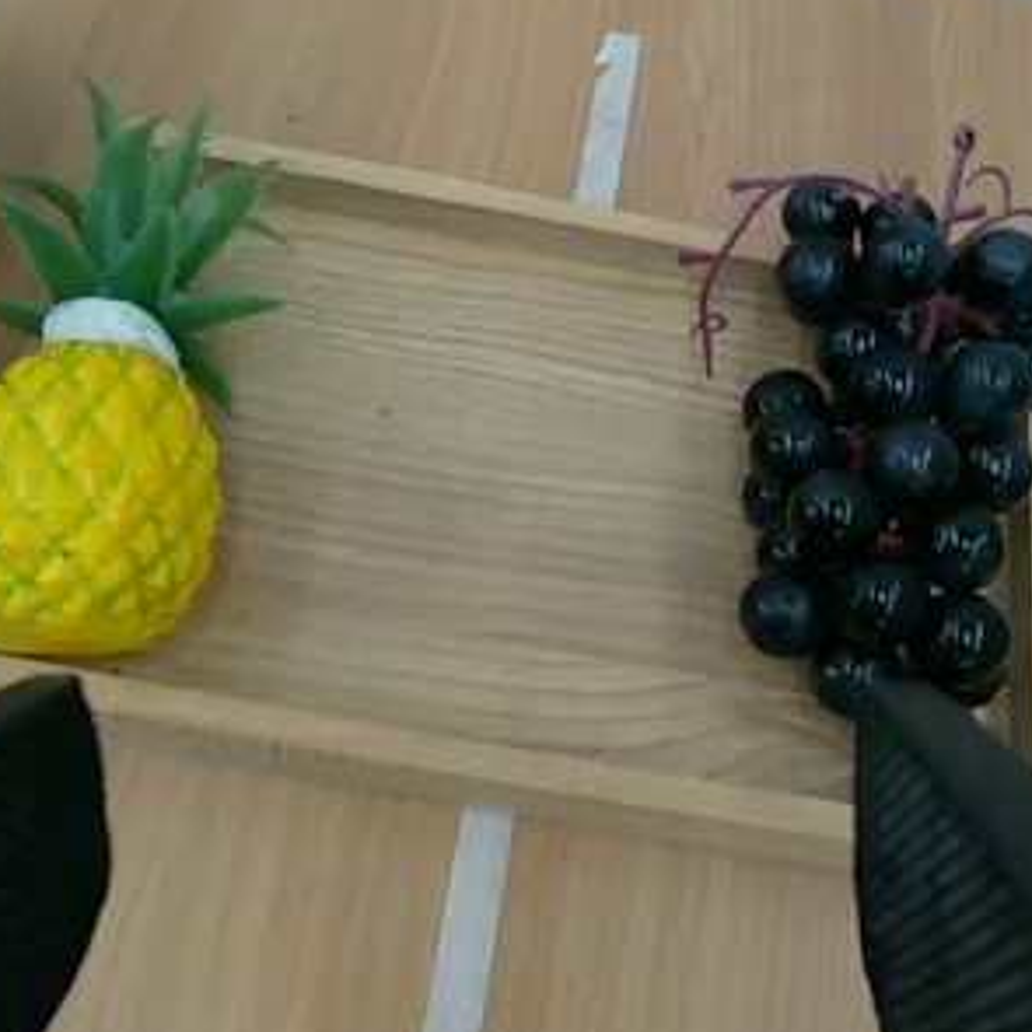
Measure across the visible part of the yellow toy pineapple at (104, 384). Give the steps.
Real span ~ 11.8 cm
Edge pixels: (40, 652), (160, 152)
Apparent span = sqrt((160 - 40)**2 + (652 - 152)**2) = 514 px
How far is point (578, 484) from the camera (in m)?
0.35
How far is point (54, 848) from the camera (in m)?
0.11
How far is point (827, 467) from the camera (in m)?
0.31
